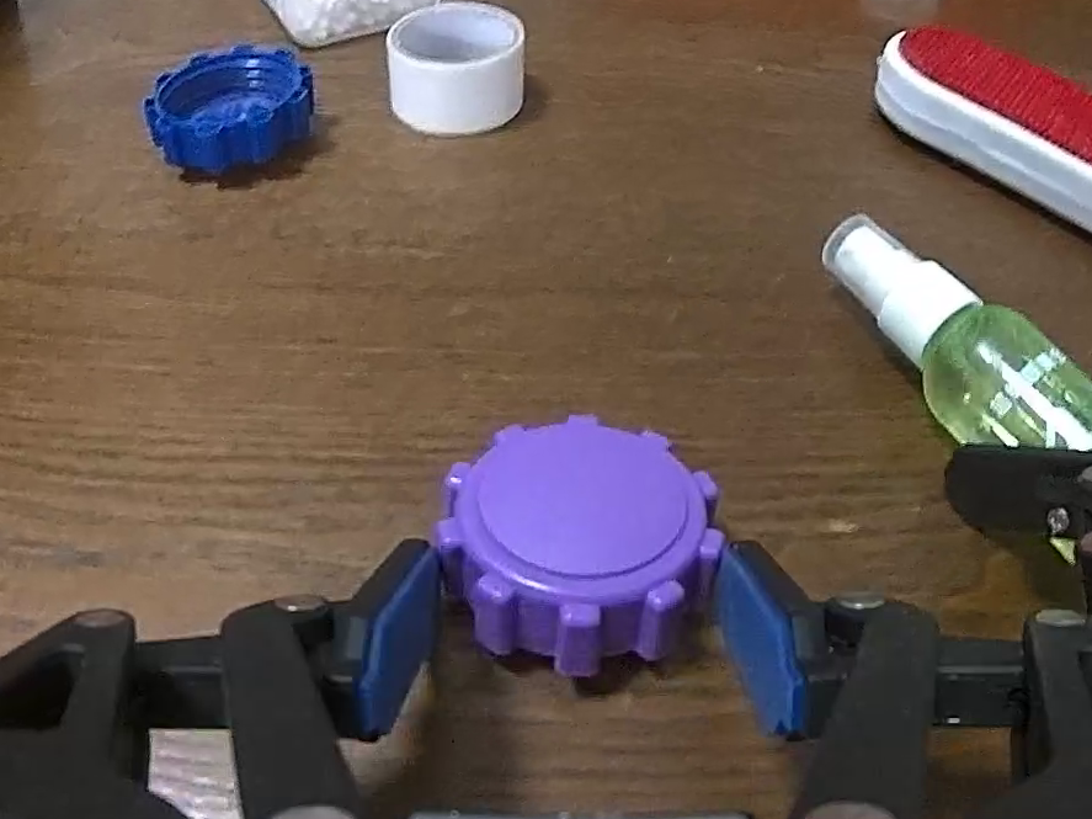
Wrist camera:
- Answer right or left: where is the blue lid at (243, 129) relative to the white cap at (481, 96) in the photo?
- left
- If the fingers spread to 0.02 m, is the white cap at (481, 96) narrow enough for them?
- no
